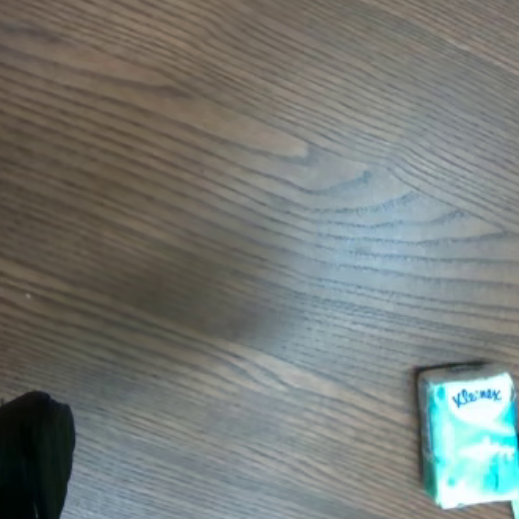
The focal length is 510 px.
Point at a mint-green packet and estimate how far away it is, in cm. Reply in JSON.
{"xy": [466, 392], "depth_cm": 28.5}
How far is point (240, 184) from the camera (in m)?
0.289
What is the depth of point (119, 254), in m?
0.282
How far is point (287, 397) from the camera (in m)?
0.300
